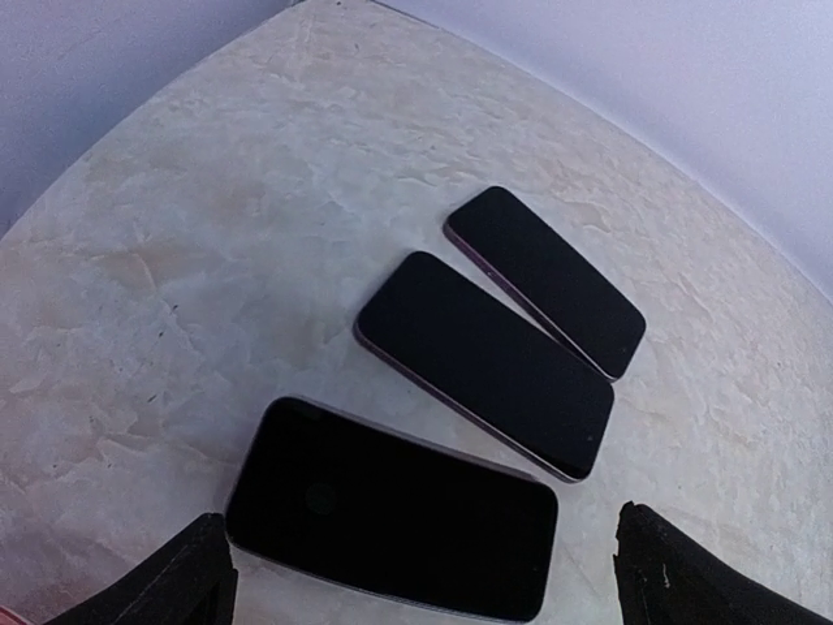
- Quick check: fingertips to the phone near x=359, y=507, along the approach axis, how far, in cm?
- 6.4cm.
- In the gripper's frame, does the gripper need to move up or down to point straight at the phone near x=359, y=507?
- Down.
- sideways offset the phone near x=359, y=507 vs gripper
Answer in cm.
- Left: 2.5cm.
